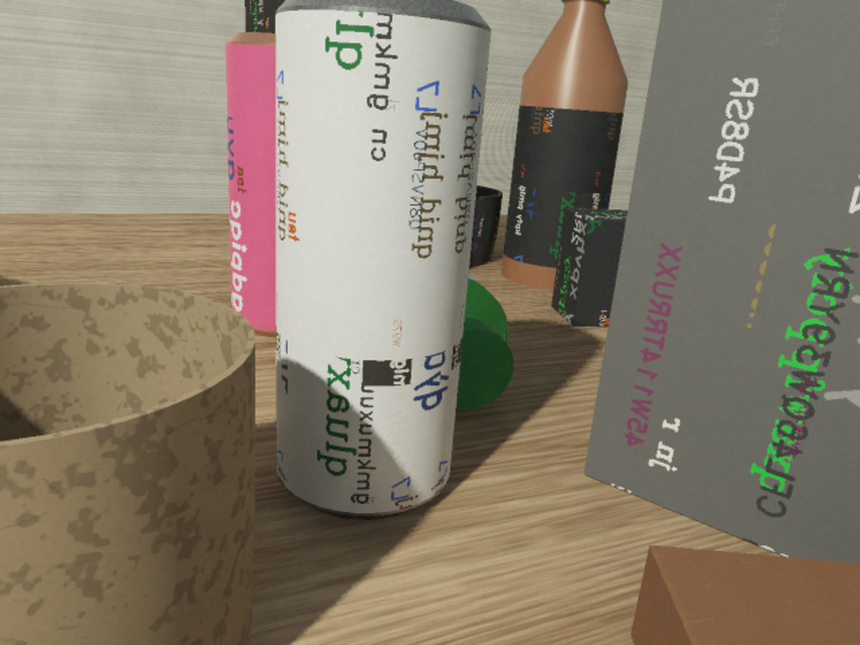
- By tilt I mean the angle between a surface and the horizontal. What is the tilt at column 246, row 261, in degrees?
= 90
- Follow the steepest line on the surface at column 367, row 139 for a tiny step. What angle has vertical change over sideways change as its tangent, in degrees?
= 90
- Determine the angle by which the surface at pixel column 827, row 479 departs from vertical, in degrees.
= 0
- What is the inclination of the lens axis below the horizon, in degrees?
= 18
